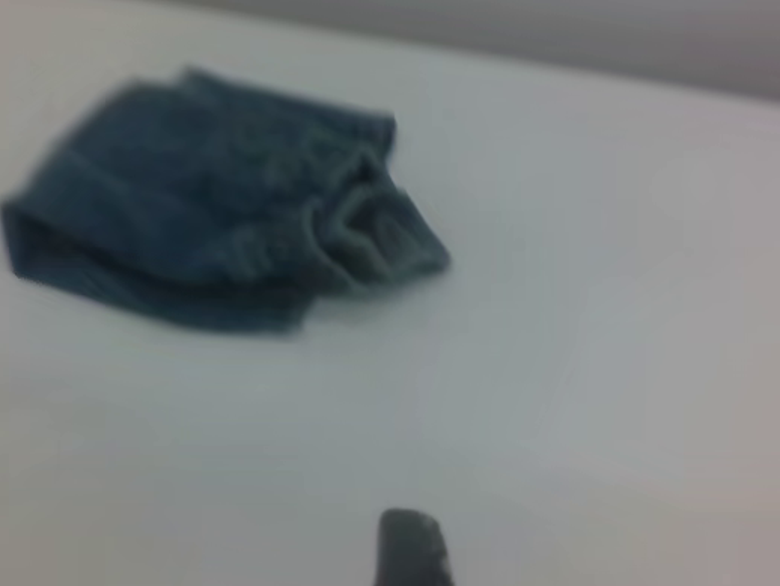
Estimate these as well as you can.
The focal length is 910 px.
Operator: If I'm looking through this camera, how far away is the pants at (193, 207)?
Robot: It's roughly 64.0 centimeters from the lens.
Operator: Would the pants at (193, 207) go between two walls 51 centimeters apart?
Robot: yes
